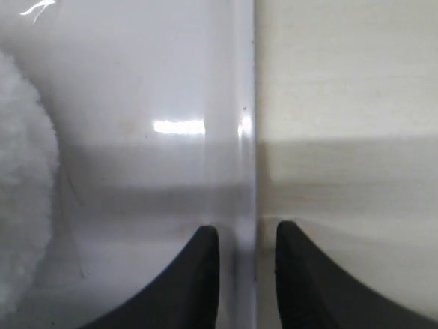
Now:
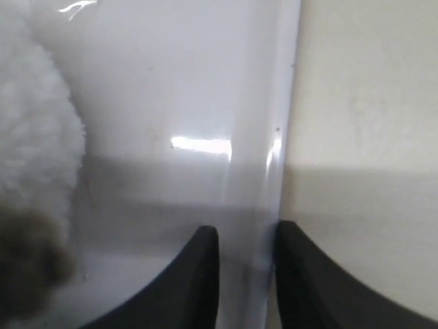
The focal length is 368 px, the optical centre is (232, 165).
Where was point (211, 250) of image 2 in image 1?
on the gripper
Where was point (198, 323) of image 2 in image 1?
on the gripper
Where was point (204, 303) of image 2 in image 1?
on the gripper
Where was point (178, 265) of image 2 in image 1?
on the gripper
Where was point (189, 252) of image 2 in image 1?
on the gripper
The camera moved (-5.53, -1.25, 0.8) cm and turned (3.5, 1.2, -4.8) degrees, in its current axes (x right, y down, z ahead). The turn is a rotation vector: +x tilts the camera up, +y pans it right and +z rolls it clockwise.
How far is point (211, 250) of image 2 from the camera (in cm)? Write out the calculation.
In image 1: it moves with the camera, so can't triangulate
Depth by eye ≈ 10.0 cm
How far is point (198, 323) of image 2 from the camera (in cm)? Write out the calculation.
In image 1: it moves with the camera, so can't triangulate
Depth by eye ≈ 7.6 cm
